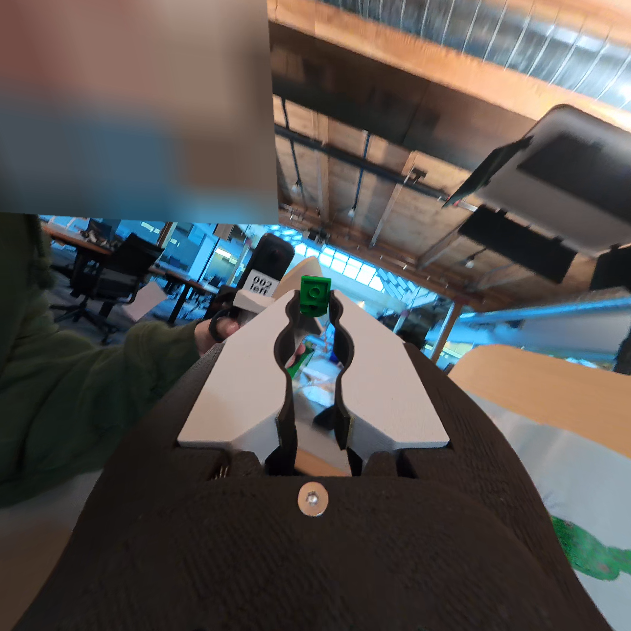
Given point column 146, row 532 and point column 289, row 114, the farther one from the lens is point column 289, row 114.
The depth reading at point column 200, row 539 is 5 centimeters.
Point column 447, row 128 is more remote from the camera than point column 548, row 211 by 136 centimeters.
